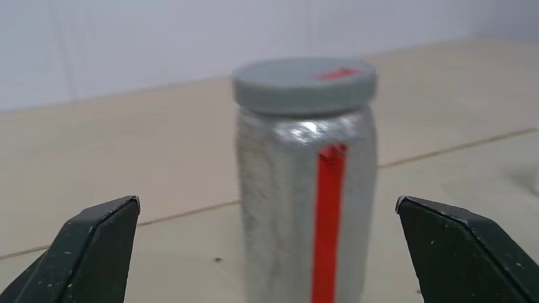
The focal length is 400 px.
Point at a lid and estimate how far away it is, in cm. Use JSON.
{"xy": [295, 86], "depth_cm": 12.0}
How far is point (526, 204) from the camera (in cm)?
23.4
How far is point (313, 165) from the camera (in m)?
0.127
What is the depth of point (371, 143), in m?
0.137
